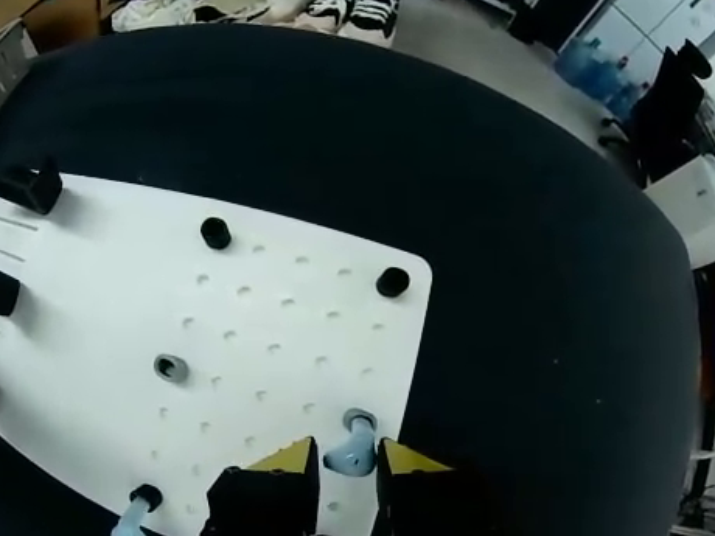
By what amount is the grey peg seen at (168, 370) deeper than the light blue earbud seen at (350, 454)? 0.022 m
By what amount is the spot at pixel (348, 101) deeper than the spot at pixel (366, 529)? 0.086 m
By what amount is the spot at pixel (414, 52) deeper than the spot at pixel (549, 177)? 1.257 m
By what amount is the spot at pixel (482, 53) deeper than the spot at pixel (560, 140)? 1.414 m
What's the distance between the light blue earbud seen at (350, 454) and the grey peg seen at (168, 370)? 0.080 m
please estimate depth for the spot at pixel (443, 331) 0.155 m
